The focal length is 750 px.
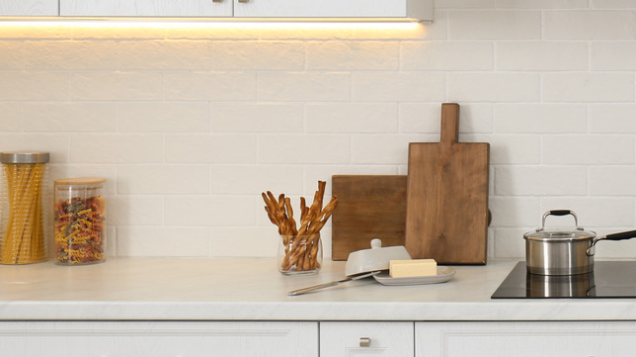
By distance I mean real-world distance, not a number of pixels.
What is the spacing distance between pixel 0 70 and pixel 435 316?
1.62m

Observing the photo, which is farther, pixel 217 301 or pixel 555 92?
pixel 555 92

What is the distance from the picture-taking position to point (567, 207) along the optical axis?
2374mm

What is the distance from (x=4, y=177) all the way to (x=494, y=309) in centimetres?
152

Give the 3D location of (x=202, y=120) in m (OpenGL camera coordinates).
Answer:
(-0.37, 0.19, -2.42)

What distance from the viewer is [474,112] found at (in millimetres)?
2375

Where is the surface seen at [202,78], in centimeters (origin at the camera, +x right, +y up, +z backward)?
(-37, 32, -241)

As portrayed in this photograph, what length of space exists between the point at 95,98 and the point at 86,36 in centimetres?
20

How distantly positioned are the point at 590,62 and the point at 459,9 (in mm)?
445

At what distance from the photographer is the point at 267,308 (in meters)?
1.76

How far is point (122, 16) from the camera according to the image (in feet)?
6.74

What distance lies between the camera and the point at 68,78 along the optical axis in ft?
7.95

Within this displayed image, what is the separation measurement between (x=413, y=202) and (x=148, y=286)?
2.76 ft

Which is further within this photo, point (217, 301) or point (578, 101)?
point (578, 101)

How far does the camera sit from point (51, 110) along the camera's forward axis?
7.98 feet

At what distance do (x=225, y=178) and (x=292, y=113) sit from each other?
30 centimetres

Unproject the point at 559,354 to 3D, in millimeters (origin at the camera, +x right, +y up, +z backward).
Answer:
(569, -414, -1748)

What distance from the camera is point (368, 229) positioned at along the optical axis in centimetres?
237

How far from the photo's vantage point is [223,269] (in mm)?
2230

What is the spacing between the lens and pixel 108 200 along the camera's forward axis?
2452mm
